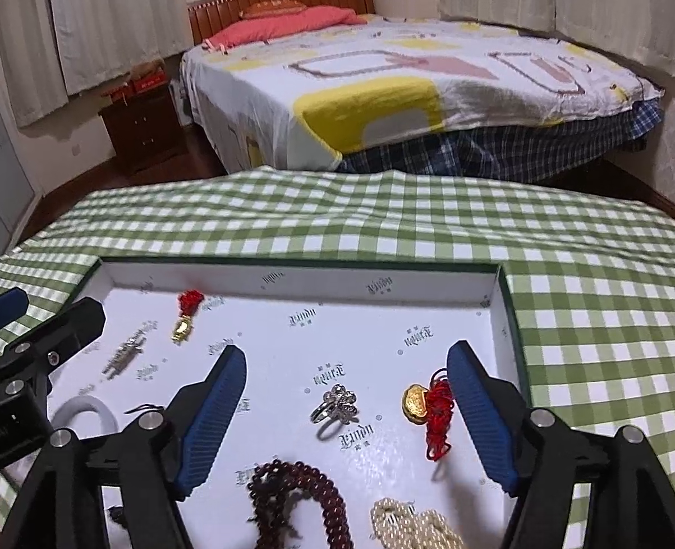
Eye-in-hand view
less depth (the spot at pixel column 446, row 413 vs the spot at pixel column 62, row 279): spot at pixel column 446, row 413
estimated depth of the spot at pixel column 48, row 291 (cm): 29.2
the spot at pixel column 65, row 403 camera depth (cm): 18.0
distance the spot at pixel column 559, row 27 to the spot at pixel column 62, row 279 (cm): 182.8
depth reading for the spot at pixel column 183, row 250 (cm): 30.3
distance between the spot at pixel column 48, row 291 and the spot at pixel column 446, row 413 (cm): 41.3
